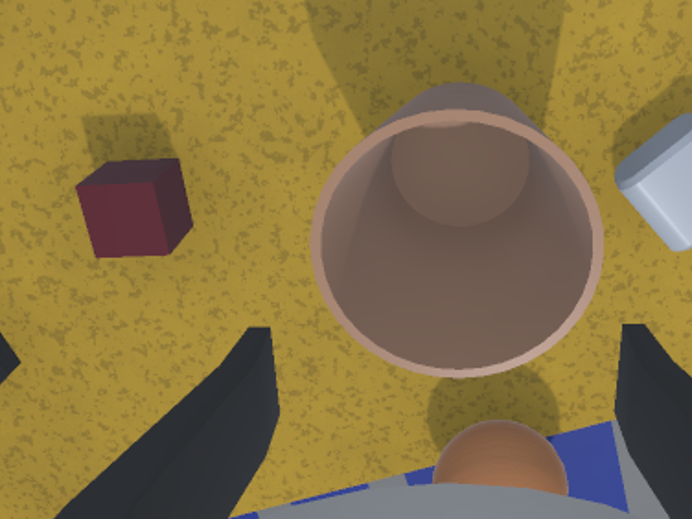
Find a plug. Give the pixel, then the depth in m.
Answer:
(687, 184), 0.265 m

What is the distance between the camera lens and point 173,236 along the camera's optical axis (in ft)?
1.00

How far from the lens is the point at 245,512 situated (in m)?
0.39

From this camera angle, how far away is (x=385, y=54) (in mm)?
286

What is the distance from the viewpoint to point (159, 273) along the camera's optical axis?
0.34 metres

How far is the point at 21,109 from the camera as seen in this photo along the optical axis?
31.5cm

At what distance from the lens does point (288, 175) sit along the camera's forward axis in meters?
0.31

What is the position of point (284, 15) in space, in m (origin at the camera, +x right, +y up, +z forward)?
(-0.021, 0.085, 0.286)

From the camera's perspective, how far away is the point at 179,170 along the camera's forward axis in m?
0.31

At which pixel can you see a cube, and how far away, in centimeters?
(135, 207), 29.4 centimeters

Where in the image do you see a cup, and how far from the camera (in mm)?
[457,236], 299 mm

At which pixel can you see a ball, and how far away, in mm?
[501, 459], 304 mm

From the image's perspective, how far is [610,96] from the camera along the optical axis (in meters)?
0.28
